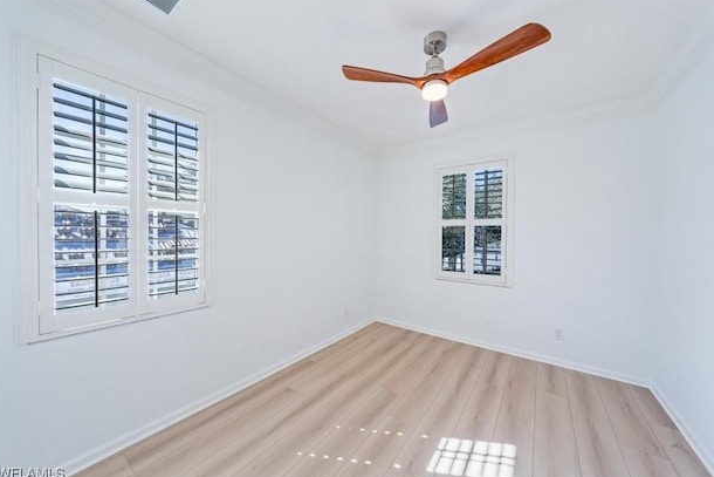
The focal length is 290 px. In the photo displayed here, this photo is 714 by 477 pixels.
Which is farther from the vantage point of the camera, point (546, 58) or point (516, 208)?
point (516, 208)

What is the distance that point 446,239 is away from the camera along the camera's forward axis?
377cm

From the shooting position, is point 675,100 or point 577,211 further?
point 577,211

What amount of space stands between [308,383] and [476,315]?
2131 mm

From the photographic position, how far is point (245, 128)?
247 centimetres

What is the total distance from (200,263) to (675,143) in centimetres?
374

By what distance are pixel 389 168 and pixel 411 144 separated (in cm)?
49

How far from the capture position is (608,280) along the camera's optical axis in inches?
108

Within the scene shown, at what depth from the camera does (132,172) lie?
70.4 inches

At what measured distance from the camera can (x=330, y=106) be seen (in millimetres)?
2843

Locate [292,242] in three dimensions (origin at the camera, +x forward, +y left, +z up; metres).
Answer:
(2.95, 0.67, -0.03)

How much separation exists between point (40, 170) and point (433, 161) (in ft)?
11.9

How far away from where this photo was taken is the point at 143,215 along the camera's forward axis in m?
1.84

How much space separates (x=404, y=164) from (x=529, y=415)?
315 centimetres

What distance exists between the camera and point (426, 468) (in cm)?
168

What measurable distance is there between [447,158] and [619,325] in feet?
8.15

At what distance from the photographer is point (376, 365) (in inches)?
116

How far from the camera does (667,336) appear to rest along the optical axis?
2290mm

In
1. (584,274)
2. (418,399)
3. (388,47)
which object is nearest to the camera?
(388,47)

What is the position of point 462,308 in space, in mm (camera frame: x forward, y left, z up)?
(3584, -1333, -880)

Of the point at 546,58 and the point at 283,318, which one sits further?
the point at 283,318

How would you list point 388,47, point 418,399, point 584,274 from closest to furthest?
1. point 388,47
2. point 418,399
3. point 584,274

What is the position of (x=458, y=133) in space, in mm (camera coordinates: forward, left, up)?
(3467, -1236, 1285)
